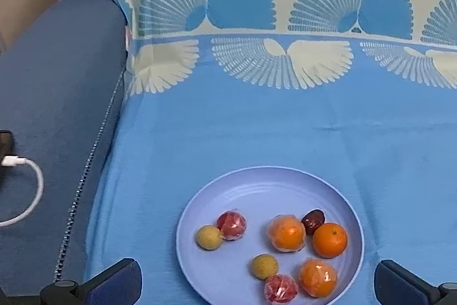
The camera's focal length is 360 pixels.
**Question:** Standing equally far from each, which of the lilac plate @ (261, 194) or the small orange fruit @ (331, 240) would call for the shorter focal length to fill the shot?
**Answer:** the lilac plate

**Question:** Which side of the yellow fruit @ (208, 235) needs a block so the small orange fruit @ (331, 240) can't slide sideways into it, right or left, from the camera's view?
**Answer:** right

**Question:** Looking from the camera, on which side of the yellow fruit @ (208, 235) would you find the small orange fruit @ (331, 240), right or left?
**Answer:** right

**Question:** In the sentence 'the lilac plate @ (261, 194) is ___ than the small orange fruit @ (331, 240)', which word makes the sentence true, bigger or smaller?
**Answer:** bigger

